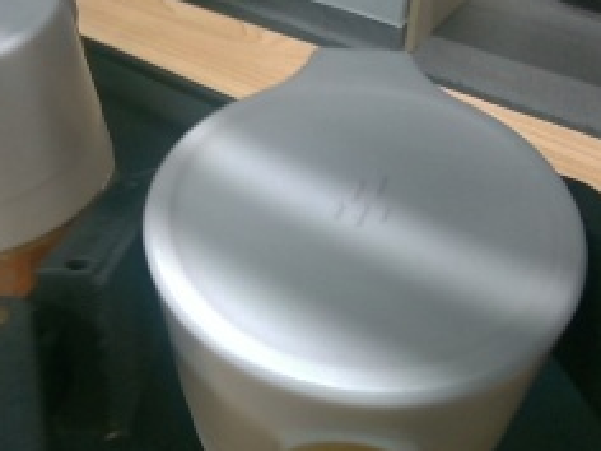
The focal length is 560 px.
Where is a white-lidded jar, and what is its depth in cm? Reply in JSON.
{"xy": [365, 235], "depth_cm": 7.5}
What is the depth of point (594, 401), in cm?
8.1
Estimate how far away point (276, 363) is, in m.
0.06
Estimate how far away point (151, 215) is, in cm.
7.7
